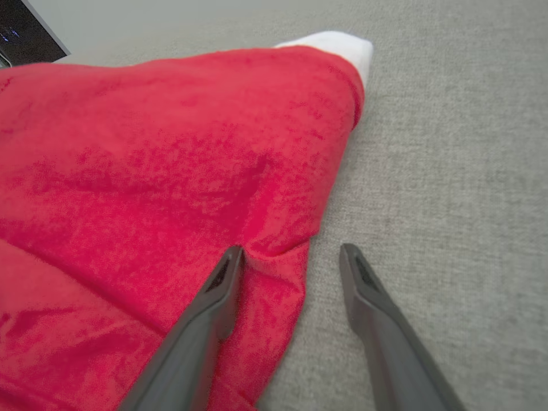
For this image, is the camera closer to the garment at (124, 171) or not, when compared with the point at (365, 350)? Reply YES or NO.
NO

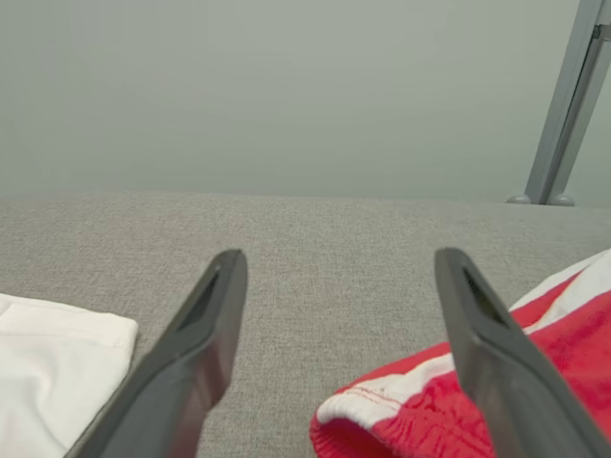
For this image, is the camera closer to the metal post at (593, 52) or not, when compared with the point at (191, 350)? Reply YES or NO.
NO

